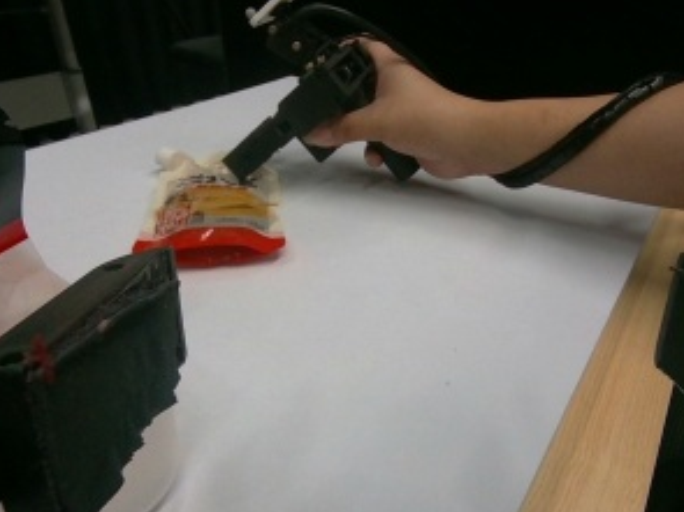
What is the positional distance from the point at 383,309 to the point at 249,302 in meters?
0.076

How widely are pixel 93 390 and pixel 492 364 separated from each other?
21.1cm

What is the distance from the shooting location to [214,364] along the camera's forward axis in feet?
0.816

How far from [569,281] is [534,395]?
105mm

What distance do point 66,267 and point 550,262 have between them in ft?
1.007

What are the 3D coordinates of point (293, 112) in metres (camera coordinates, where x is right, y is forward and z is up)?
(-0.034, 0.360, 0.102)

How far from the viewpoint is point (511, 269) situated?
31.7cm

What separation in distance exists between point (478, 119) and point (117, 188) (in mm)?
285

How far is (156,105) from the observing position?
245.9 cm

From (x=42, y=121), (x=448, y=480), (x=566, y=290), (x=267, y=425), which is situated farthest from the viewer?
(x=42, y=121)

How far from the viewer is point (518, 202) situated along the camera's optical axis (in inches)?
15.57

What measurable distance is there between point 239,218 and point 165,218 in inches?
2.00

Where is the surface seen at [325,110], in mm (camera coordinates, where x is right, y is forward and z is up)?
(-11, 358, 104)

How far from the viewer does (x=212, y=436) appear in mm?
214

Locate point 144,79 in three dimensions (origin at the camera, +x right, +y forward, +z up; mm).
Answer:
(-902, 2361, 810)

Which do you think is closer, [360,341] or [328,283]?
[360,341]

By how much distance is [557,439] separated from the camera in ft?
0.765

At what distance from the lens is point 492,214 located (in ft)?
1.248

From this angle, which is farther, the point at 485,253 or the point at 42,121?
the point at 42,121

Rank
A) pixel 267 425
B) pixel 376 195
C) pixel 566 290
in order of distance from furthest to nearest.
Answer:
pixel 376 195
pixel 566 290
pixel 267 425

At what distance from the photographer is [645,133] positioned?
0.279 meters

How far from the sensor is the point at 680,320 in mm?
82

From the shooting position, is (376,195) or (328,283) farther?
(376,195)
